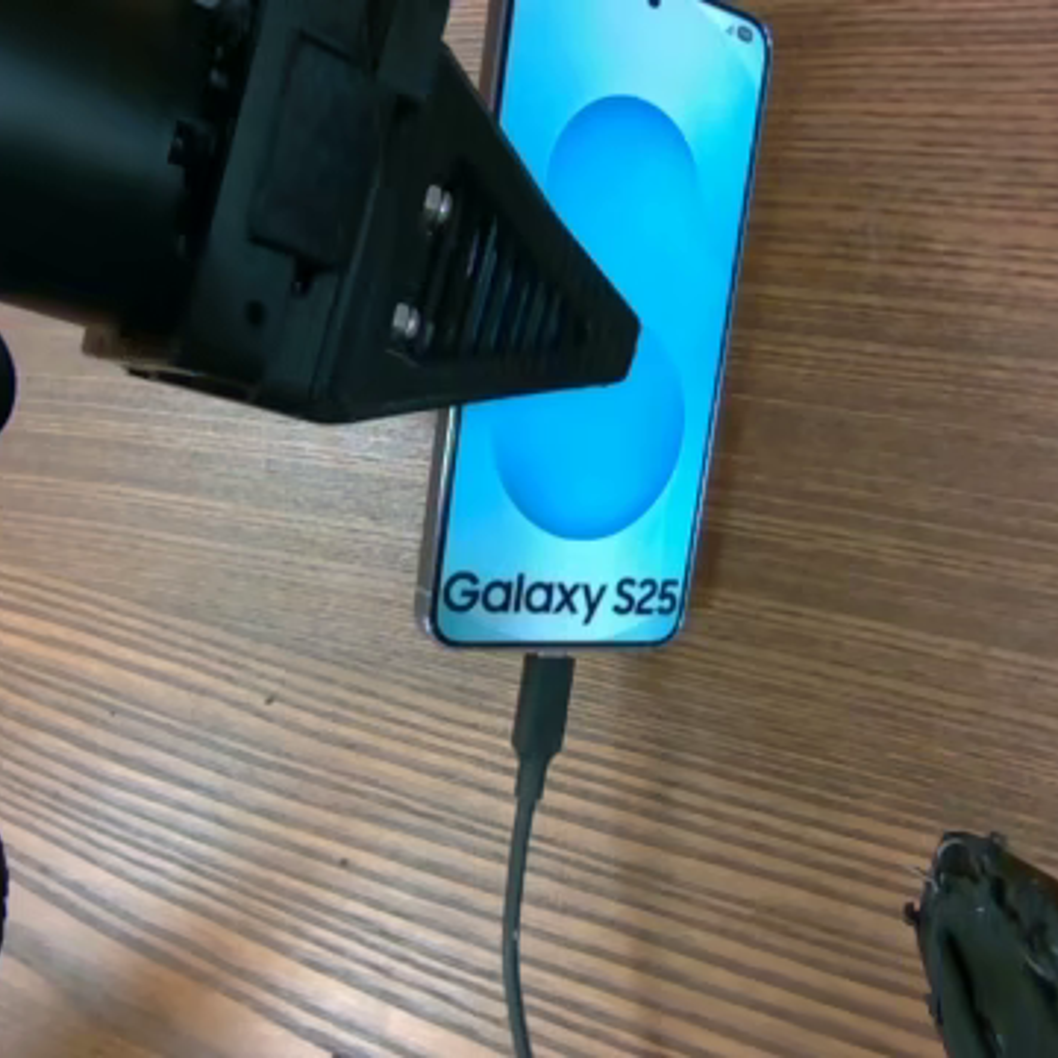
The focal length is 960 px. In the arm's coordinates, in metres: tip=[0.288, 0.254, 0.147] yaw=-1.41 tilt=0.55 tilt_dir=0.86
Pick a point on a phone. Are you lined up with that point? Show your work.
Phone: at (627, 77)
Going straight down, the gripper lands at: (694, 653)
Gap right in the picture ~ -0.009 m
Gap up in the picture ~ 0.129 m
Picture right, in the arm's axes = (cos(yaw), sin(yaw)) = (cos(-1.41), sin(-1.41)) = (0.160, -0.987)
Picture up, in the arm's axes = (-sin(yaw), cos(yaw)) = (0.987, 0.160)
Move = gap right * picture right + gap up * picture up = -0.009 * (0.160, -0.987) + 0.129 * (0.987, 0.160) = (0.126, 0.030) m
Target = tip + move = (0.288, 0.254) + (0.126, 0.030) = (0.414, 0.284) m
Length of the move = sqrt(0.126**2 + 0.030**2) = 0.130 m
Lined up (within 0.02 m)? 0.130 >= 0.02, so no
